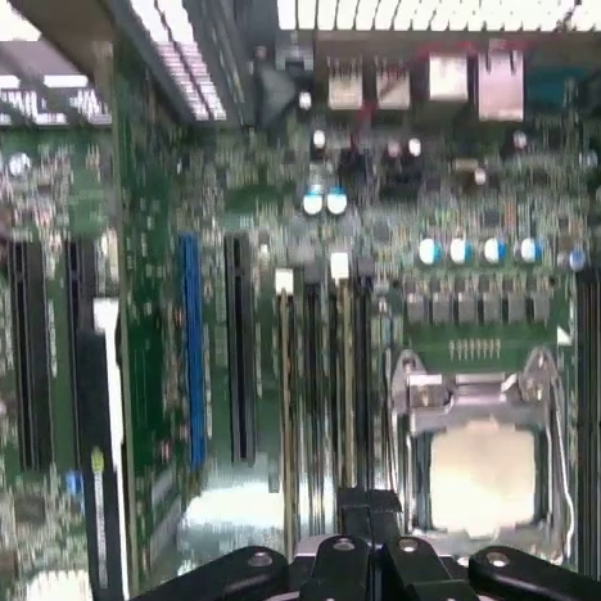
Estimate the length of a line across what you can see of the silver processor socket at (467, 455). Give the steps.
Actual span ≈ 7.0 cm
Edge pixels: (397, 456), (563, 455)
Apparent span = √((563 - 397)² + (456 - 455)²) = 166 px
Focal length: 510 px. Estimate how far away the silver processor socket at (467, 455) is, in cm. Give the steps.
Depth = focal length × actual span / apparent span = 510 × 7.0 / 166 = 21.5 cm
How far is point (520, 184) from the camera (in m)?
0.21
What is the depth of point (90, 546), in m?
0.14
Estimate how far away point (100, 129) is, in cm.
19.8
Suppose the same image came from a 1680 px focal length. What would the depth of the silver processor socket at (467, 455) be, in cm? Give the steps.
Depth = focal length × actual span / apparent span = 1680 × 7.0 / 166 = 70.8 cm
